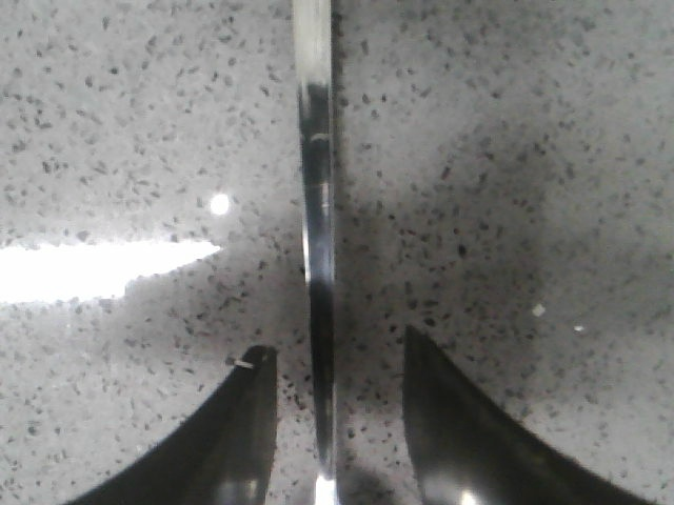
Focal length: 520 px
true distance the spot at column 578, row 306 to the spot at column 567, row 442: 0.04 metres
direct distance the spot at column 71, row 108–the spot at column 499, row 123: 0.10 metres
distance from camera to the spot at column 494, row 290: 0.14 metres
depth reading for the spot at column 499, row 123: 0.13 metres
